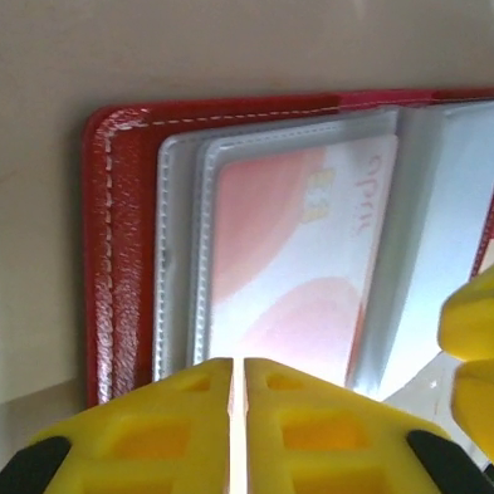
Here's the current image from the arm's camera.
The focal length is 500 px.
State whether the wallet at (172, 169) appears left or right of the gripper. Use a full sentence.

The wallet at (172, 169) lies to the gripper's left.

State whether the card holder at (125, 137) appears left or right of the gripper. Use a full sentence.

The card holder at (125, 137) lies to the gripper's left.

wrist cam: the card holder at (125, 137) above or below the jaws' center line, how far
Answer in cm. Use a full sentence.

For the arm to point straight at the card holder at (125, 137), its up/down shift in the gripper's own frame is 4.7 cm up.

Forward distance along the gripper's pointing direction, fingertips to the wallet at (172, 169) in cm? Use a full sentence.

The forward distance from the fingertips along the gripper's pointing direction to the wallet at (172, 169) is 0.6 cm.

